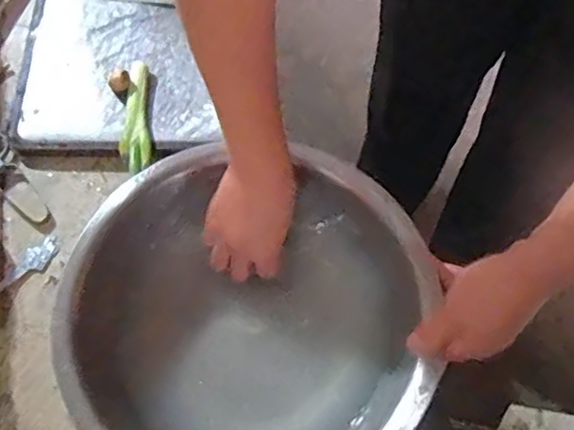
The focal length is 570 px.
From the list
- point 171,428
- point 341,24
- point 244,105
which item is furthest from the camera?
point 341,24

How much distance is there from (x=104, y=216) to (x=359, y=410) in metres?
0.286

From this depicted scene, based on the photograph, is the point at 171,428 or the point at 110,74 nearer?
the point at 171,428

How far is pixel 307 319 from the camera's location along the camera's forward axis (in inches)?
21.70

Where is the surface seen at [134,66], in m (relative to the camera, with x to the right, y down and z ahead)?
(-0.184, -0.180, 0.679)

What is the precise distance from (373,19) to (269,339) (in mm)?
1027

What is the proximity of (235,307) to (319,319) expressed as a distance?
84 millimetres

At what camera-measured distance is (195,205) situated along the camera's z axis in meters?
0.569

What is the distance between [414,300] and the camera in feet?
1.698

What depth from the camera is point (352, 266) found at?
0.548 m

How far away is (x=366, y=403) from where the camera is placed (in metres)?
0.511

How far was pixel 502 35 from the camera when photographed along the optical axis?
0.656m

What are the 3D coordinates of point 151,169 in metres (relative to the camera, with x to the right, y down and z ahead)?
(-0.129, -0.043, 0.536)

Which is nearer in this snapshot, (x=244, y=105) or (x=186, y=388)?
(x=244, y=105)

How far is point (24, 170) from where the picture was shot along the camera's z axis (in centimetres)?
64.4

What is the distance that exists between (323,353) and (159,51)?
16.52 inches

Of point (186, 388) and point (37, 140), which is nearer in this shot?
point (186, 388)

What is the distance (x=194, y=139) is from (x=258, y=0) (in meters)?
0.281

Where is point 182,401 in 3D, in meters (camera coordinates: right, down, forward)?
(-0.097, 0.173, 0.530)

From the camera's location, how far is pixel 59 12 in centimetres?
72.5

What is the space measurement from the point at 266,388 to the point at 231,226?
0.508ft

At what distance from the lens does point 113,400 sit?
1.689 feet

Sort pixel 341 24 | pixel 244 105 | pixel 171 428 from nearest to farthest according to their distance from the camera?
pixel 244 105 < pixel 171 428 < pixel 341 24
